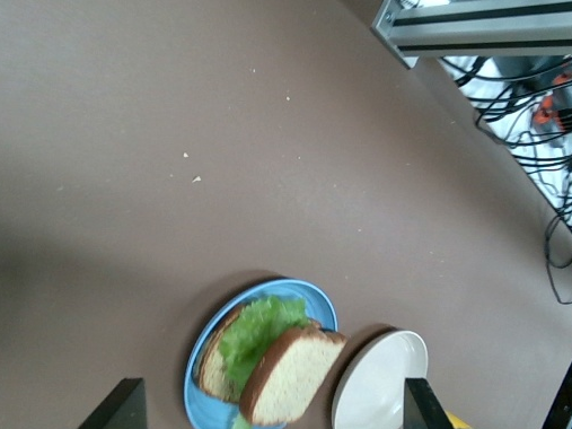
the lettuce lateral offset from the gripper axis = 4.1 cm left
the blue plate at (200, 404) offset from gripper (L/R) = 10.1 cm left
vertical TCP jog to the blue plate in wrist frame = 15.8 cm down
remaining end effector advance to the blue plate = 28.6 cm
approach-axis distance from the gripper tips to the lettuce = 29.2 cm
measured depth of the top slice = 46.3 cm
